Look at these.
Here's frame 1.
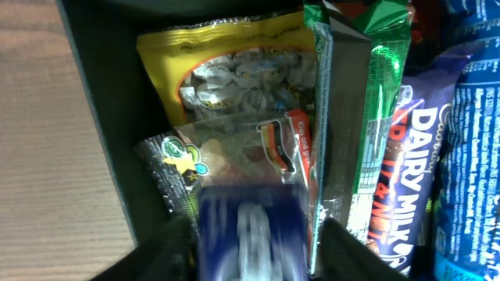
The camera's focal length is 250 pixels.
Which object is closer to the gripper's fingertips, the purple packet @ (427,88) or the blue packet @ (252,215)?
blue packet
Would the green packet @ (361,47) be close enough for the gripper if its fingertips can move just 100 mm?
yes
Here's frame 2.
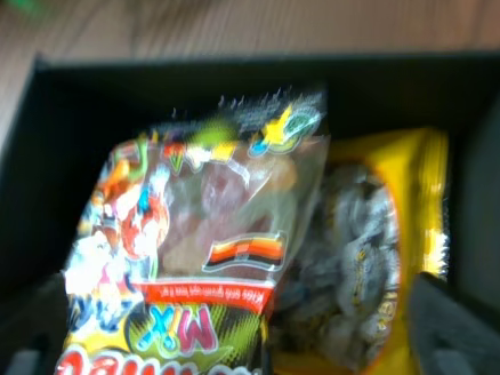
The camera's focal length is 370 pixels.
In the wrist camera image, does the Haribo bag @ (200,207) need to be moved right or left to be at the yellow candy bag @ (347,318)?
right
